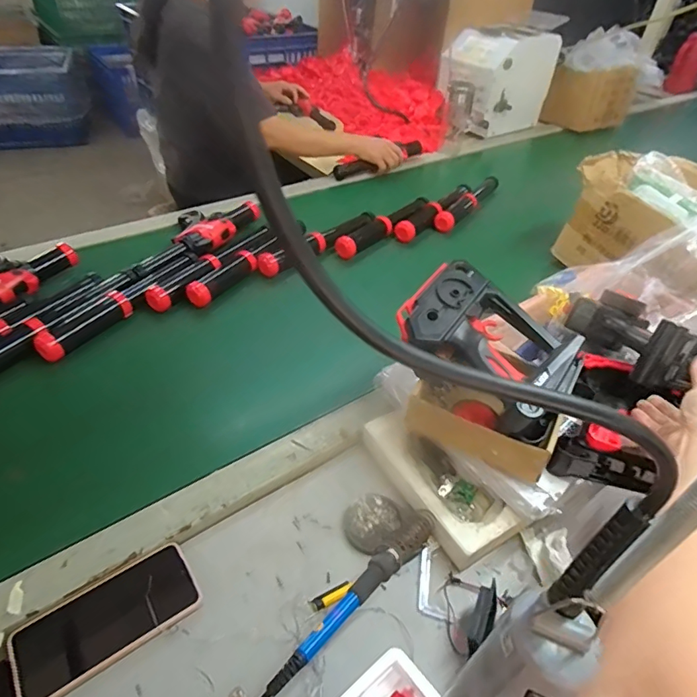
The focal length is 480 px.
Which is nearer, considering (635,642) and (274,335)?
(635,642)

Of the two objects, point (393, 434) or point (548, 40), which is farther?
point (548, 40)

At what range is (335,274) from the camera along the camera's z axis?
0.971 metres

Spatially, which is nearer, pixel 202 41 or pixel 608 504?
pixel 608 504

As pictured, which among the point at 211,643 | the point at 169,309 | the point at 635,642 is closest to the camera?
the point at 635,642

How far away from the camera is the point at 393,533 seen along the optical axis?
543mm

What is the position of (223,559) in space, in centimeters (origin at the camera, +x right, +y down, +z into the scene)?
(-13.5, 22.7, 51.4)

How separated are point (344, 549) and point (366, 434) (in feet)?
0.464

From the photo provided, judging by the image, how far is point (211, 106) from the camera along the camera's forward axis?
1278 millimetres

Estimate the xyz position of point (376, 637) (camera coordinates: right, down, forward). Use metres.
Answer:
(0.028, 0.290, 0.478)

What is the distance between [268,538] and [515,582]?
0.914 ft

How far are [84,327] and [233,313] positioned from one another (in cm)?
23.0

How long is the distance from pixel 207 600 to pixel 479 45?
1593 millimetres

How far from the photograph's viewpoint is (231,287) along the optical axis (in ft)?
2.838

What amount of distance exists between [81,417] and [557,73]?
5.802 ft

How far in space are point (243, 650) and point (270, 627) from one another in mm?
31

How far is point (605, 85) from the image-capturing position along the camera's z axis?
1.522 m

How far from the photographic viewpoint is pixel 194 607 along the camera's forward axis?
0.476m

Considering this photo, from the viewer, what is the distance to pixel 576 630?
170 mm

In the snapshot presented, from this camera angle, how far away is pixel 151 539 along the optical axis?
512mm

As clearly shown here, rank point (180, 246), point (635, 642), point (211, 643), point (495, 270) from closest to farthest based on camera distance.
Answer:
point (635, 642) → point (211, 643) → point (180, 246) → point (495, 270)

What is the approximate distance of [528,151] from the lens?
161.8cm

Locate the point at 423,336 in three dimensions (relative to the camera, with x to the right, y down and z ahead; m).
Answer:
(0.083, -0.013, 0.524)
